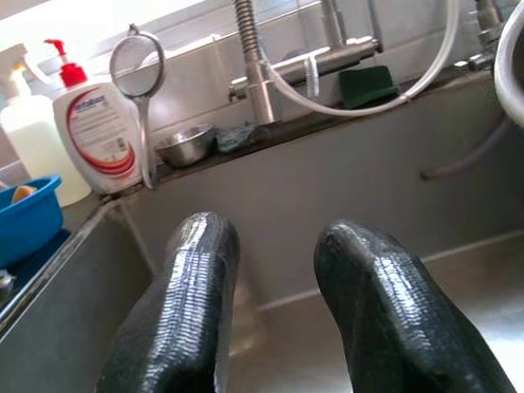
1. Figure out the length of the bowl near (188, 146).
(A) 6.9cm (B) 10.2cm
A
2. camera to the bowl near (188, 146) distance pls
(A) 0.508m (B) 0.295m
A
